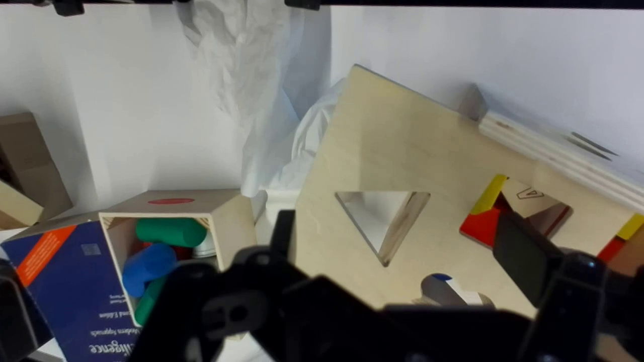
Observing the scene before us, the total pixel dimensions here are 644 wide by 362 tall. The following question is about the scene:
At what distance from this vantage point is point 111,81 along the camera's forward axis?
0.382 m

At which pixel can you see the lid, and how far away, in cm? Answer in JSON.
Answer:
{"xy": [402, 155], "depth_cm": 17.4}

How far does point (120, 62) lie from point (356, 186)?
0.312 meters

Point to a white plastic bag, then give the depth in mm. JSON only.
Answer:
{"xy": [227, 66], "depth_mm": 325}

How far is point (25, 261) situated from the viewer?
0.453 metres

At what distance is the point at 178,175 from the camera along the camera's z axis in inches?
15.53

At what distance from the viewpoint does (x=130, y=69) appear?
36.9 centimetres

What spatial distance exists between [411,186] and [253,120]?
6.07 inches

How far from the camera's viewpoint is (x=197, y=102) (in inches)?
14.06

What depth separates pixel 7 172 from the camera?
40.4cm

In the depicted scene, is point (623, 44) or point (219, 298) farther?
point (623, 44)

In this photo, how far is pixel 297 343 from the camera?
99mm

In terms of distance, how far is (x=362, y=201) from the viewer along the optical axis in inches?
13.16

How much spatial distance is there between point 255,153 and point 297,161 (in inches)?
1.41

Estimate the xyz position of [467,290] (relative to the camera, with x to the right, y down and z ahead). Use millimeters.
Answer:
(73, 55, 189)

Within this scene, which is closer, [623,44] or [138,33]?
[623,44]

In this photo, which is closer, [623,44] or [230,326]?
[230,326]

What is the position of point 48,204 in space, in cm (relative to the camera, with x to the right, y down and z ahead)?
(-32.6, 2.6, 43.5)

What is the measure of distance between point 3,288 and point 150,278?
0.312 m
